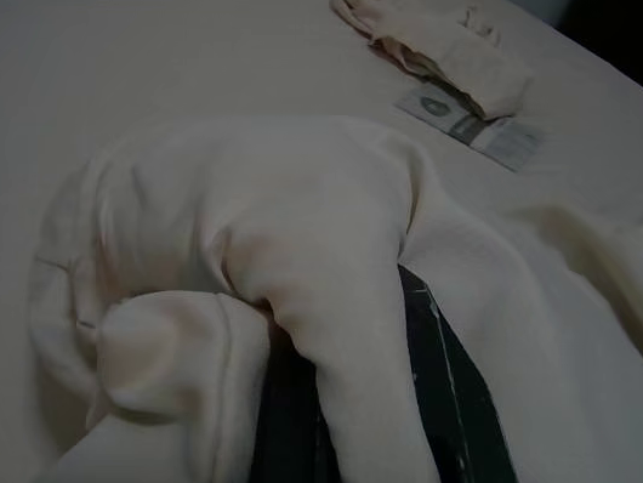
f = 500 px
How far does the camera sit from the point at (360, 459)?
Maybe 6.2 centimetres.
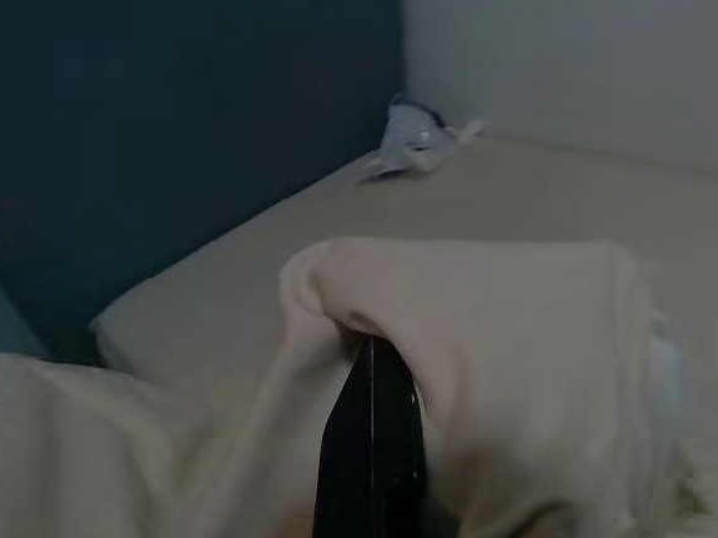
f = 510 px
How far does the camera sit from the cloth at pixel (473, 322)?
Maybe 9.7 centimetres.
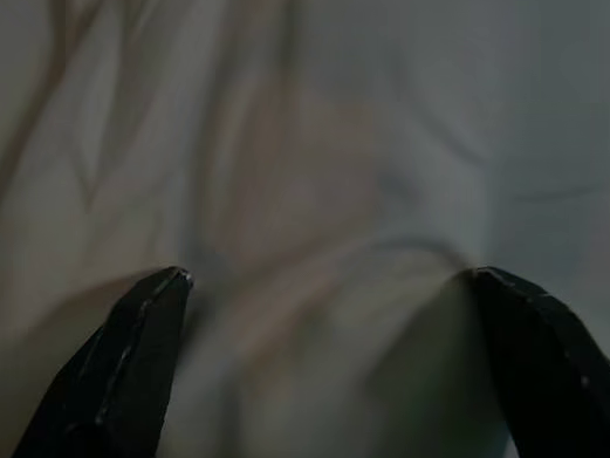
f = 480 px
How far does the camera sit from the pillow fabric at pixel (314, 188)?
Maybe 11.2 centimetres.
